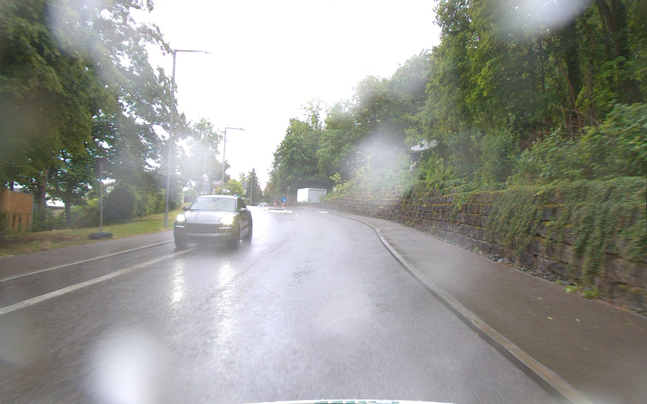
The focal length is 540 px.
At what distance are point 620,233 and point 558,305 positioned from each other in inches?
63.6

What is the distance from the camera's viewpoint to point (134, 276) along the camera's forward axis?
11.1m

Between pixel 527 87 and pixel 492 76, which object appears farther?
pixel 527 87

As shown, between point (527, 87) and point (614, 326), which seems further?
point (527, 87)

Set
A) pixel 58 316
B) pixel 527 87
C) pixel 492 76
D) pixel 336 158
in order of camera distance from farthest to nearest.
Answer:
pixel 336 158 > pixel 527 87 > pixel 492 76 > pixel 58 316

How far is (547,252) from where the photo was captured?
11.3 metres

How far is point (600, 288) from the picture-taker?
8.78m

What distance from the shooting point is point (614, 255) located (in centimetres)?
880

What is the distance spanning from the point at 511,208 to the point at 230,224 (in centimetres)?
853

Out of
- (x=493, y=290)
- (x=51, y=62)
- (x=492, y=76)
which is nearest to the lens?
(x=493, y=290)

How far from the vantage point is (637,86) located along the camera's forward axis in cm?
2697

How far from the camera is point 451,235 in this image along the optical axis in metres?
21.0

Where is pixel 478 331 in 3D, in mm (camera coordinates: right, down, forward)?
(1866, 1581, 6806)

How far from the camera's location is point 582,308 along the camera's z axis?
25.9 feet

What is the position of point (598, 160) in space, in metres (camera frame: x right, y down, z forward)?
(5.44, -0.74, 10.98)

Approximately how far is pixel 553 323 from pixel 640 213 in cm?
245

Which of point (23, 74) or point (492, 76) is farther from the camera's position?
point (492, 76)

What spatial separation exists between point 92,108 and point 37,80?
471 cm

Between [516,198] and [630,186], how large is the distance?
5.44 m

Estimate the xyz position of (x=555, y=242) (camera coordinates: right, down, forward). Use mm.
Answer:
(4588, 838, 11036)

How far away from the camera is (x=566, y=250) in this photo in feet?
34.4

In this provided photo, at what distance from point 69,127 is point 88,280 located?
7.28 meters

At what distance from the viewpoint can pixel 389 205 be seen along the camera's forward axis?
45.3 metres
